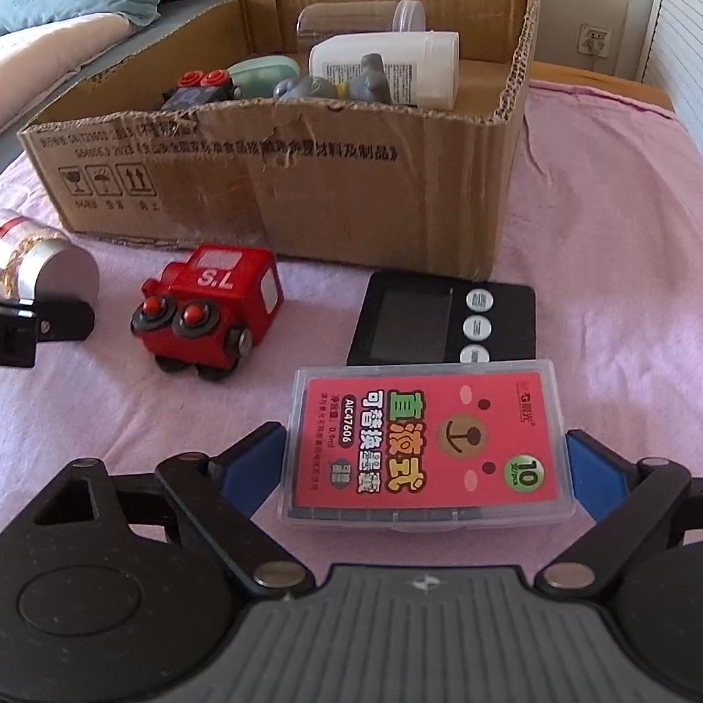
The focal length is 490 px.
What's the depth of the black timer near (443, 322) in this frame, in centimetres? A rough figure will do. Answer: Approximately 19cm.
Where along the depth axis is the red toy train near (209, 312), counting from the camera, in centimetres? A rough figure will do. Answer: Somewhere near 17cm.
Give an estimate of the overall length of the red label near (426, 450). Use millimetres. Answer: 69mm, roughly.
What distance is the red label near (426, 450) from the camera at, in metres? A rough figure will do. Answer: Roughly 0.13m from the viewpoint.
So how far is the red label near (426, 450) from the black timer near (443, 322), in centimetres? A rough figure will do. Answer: Approximately 7cm.
